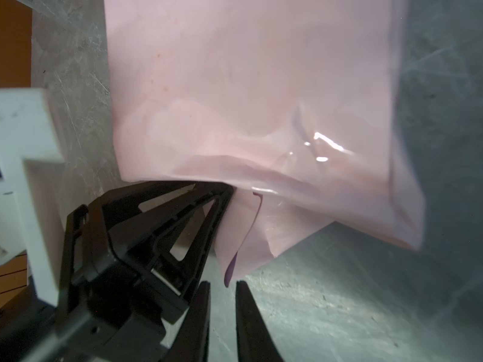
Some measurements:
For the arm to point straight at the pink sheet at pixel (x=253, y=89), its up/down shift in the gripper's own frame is 8 cm up.
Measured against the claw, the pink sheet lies right.
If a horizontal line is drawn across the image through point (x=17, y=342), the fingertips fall above it.
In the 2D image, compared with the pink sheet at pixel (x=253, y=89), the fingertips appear lower.
